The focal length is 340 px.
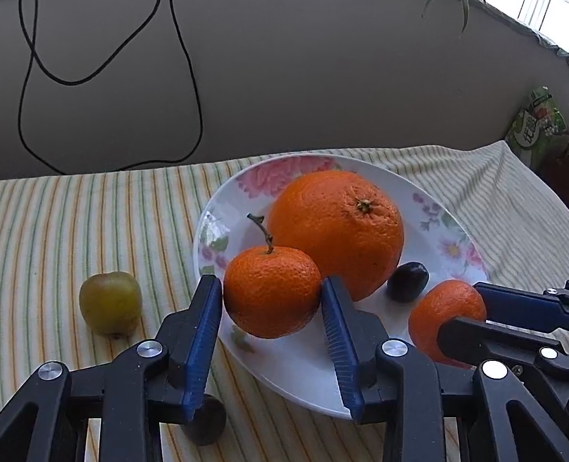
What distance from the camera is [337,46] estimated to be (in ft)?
1.37

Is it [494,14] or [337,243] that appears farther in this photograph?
[494,14]

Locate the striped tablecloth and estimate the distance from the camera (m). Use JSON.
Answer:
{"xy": [1, 249], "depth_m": 0.160}

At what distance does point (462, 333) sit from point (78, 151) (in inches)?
18.34

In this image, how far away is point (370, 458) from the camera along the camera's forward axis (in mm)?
135

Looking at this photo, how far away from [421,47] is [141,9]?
420mm

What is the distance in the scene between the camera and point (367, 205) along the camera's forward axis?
161 mm

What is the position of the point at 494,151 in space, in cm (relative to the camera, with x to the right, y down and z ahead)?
(27.6, -9.6, 37.5)

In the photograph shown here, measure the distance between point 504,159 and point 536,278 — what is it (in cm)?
19.8

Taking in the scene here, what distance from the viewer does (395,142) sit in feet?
1.97

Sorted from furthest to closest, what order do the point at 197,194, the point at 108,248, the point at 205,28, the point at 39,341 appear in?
the point at 205,28 → the point at 197,194 → the point at 108,248 → the point at 39,341

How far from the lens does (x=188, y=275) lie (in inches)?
7.38

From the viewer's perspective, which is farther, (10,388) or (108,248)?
(108,248)

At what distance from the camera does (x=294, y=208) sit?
0.17 metres

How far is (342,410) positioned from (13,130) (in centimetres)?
46.9

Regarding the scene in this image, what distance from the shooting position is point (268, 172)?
0.22 metres

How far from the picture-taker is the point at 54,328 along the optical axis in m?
0.14

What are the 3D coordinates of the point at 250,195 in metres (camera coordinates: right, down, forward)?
(-0.021, -0.021, 0.205)
